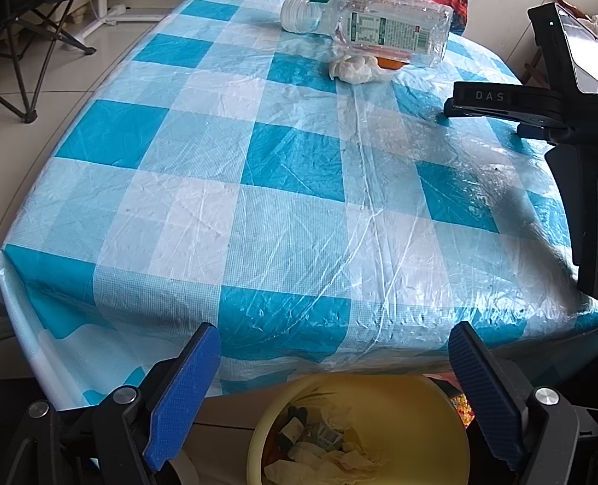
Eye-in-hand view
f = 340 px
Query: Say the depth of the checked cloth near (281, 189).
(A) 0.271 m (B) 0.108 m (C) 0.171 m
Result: (C)
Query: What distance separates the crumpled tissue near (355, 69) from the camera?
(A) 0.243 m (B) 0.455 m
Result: (A)
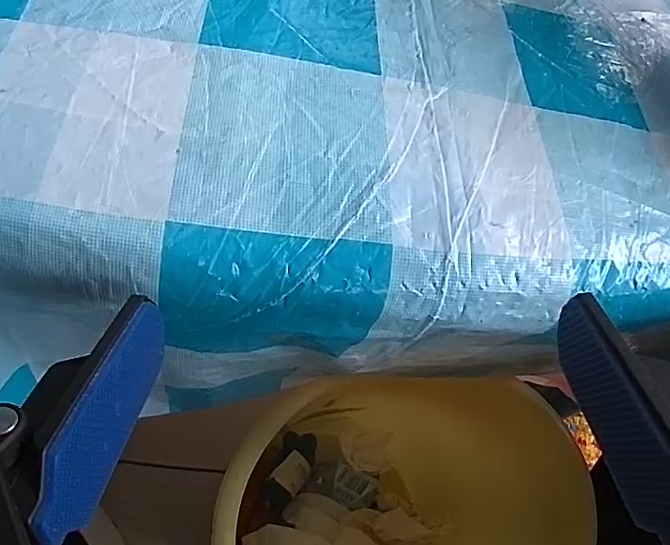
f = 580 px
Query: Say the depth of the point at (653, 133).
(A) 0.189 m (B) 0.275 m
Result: (A)
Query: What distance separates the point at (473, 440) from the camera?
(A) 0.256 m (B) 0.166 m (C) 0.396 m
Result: (C)
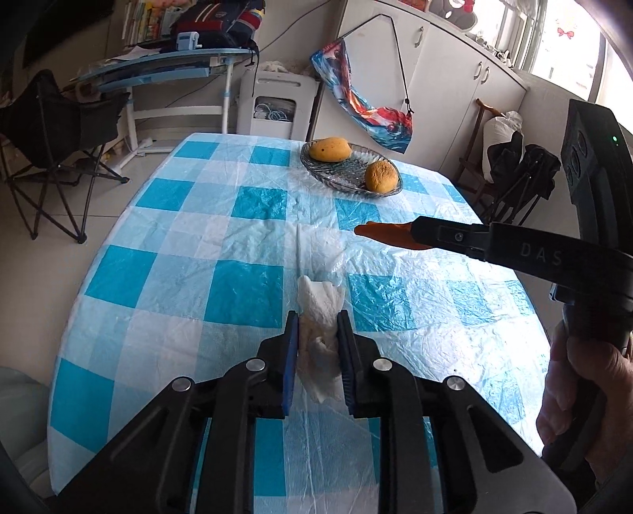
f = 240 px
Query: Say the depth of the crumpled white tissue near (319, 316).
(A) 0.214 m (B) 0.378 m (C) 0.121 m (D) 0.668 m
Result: (C)
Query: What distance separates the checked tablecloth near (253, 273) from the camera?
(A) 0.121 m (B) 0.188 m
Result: (B)
